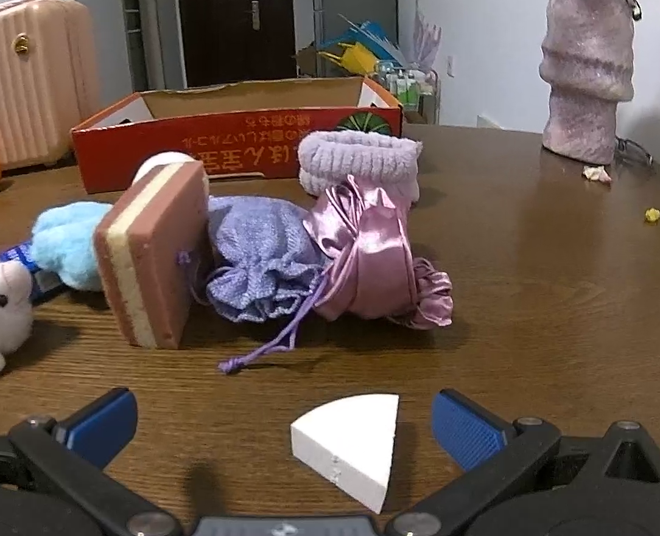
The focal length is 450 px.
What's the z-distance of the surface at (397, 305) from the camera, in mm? 208
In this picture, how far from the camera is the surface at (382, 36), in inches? 96
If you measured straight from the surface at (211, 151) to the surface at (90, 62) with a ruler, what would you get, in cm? 33
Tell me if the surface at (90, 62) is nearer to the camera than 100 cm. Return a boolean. True
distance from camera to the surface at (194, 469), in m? 0.16
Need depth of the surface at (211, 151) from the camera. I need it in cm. 41
